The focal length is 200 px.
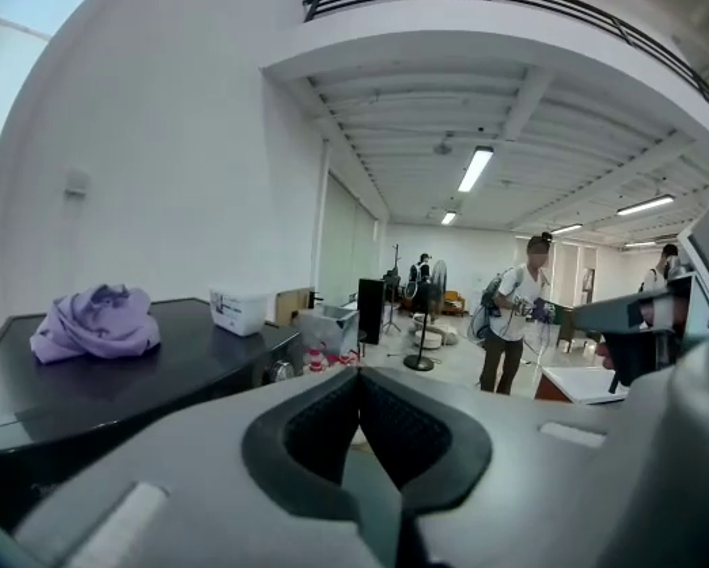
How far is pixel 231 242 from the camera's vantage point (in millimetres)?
1147

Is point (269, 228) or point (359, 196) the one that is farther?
point (359, 196)

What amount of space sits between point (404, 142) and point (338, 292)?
2.441 metres

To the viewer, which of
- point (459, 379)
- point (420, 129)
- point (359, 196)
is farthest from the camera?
point (359, 196)

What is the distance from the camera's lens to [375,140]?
224.1 centimetres

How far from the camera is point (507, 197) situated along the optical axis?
3.178 m

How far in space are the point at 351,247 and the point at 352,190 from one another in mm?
1027

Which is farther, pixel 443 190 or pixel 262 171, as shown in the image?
pixel 443 190

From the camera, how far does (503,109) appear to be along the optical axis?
126.6cm

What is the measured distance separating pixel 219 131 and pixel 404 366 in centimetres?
288.9

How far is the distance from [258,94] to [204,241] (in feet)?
3.569

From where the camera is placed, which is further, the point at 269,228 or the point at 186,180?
the point at 269,228

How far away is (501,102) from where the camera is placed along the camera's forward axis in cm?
119.4

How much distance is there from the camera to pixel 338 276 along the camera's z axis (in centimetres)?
334.5

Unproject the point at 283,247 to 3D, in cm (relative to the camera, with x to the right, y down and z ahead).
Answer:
(-60.0, -29.8, 165.1)

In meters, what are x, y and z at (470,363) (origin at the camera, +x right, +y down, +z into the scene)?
(1.602, 1.126, 2.557)

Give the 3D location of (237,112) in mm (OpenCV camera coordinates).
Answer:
(-733, -1048, 914)

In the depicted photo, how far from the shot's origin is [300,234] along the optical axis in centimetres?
187.6

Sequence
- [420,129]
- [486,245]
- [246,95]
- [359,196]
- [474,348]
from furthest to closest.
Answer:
[486,245], [359,196], [474,348], [420,129], [246,95]

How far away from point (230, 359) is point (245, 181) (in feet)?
4.126

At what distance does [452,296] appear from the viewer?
4.503m

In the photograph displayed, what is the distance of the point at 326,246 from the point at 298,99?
176.6 cm

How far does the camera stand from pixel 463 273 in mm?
4404
